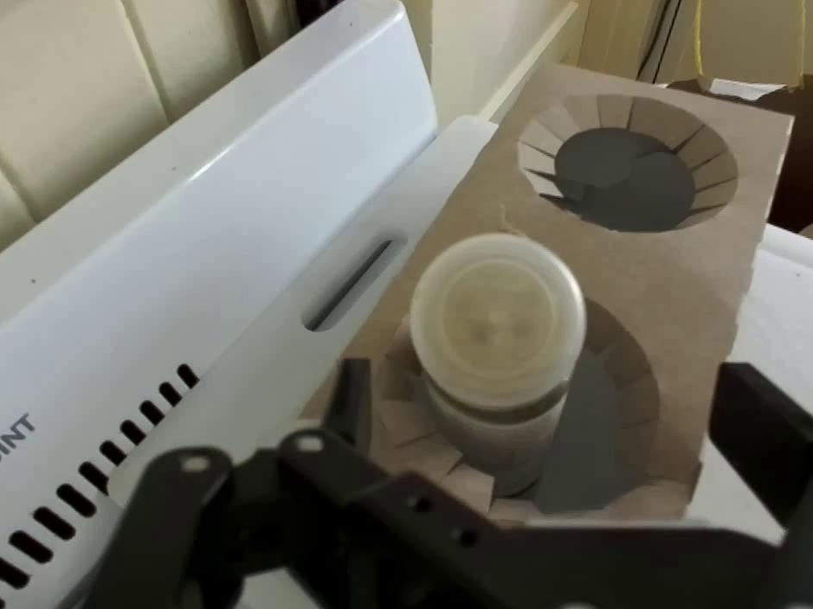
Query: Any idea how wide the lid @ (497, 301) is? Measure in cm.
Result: Around 4.5 centimeters
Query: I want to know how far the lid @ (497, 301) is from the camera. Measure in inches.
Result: Around 6.5 inches
